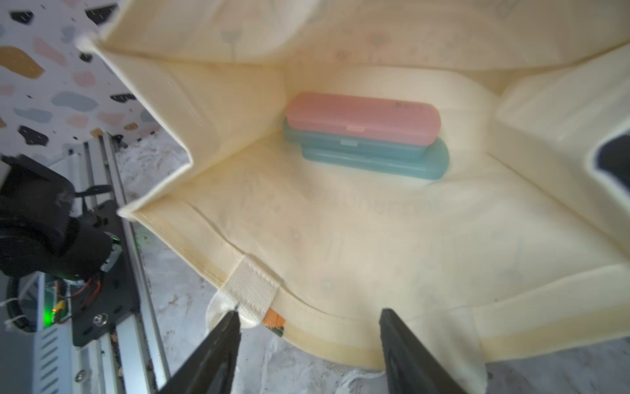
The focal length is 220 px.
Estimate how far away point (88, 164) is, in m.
0.440
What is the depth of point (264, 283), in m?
0.170
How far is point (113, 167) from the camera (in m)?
0.427
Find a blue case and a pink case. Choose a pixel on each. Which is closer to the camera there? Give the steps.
Blue case: pixel (325, 141), depth ≈ 31.6 cm
Pink case: pixel (403, 122), depth ≈ 27.8 cm
Compare the depths: 27.8 < 31.6
Answer: pink case
